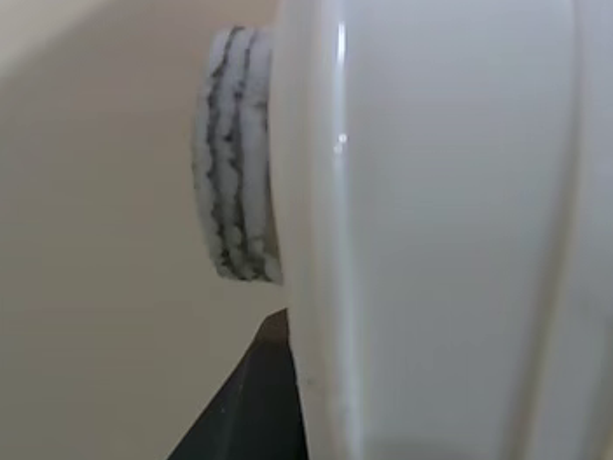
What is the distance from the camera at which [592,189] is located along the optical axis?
5.3 cm

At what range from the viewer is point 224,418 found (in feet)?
0.225

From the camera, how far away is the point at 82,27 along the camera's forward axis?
196 millimetres

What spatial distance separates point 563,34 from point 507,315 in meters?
0.023

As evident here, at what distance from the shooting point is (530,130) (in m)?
0.054

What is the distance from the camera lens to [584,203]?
53mm

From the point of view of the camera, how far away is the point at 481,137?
0.180 feet

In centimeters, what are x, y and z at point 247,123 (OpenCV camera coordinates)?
(-0.5, -1.0, 6.7)

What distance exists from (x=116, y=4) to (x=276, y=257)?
6.51 inches

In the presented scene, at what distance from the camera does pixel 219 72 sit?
0.070 meters

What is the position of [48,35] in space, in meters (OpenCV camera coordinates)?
(-0.066, -0.049, 0.187)

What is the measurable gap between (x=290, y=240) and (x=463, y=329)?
0.053 feet

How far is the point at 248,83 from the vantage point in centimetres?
6.9

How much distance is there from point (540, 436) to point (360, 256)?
0.021 meters

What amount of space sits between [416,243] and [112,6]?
0.579ft

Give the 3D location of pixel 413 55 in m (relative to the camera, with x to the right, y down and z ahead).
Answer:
(0.009, -0.014, 0.057)

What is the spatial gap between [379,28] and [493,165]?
0.048 feet

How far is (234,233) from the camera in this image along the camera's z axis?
6.7 cm
